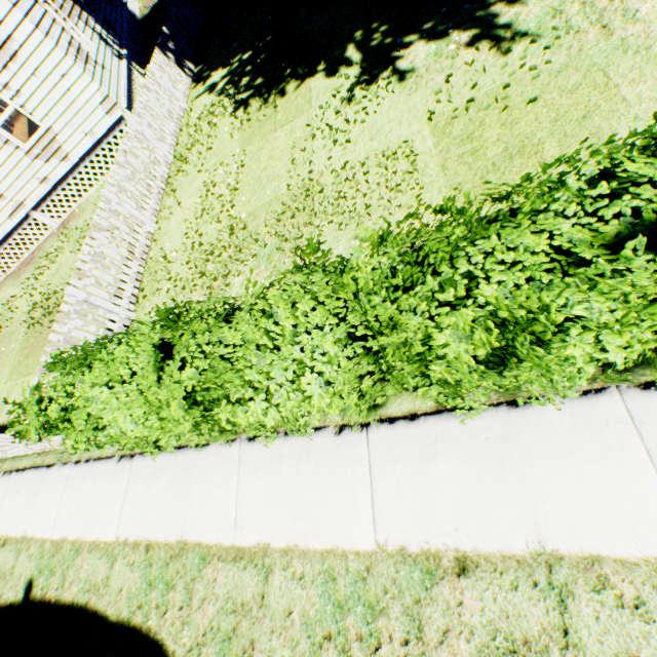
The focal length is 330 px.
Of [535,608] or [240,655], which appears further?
[240,655]

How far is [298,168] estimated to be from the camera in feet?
20.3

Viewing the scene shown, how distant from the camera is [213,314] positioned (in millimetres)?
3205

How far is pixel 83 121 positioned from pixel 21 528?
36.3ft

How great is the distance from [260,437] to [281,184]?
15.3ft

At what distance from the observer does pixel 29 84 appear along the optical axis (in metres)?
9.16

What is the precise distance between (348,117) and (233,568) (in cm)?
711

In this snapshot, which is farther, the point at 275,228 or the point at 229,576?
the point at 275,228

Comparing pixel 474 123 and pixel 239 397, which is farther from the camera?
pixel 474 123

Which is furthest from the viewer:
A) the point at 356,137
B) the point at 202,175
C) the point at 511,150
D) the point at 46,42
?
the point at 46,42

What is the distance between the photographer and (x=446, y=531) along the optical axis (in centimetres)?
287

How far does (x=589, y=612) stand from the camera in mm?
2293

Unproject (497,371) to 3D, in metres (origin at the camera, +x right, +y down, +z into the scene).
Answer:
(1.22, 0.31, 2.38)

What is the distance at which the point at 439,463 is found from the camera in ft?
10.2

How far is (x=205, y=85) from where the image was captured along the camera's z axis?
10281 millimetres

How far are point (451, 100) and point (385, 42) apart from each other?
265cm

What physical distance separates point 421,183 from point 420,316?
135 inches

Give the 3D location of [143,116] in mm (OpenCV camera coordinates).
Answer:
(-4874, -5576, 8641)

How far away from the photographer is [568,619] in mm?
2328

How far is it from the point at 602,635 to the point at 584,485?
937mm

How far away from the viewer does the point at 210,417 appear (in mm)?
3812

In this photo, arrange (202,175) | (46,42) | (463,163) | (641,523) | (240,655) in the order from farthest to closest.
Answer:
(46,42), (202,175), (463,163), (240,655), (641,523)

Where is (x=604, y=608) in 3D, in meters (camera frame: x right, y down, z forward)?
(1.90, 1.93, 2.27)
